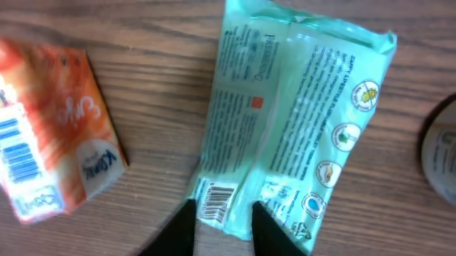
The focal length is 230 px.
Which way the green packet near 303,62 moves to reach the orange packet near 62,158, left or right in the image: left.
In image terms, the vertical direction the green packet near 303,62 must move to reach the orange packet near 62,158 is down.
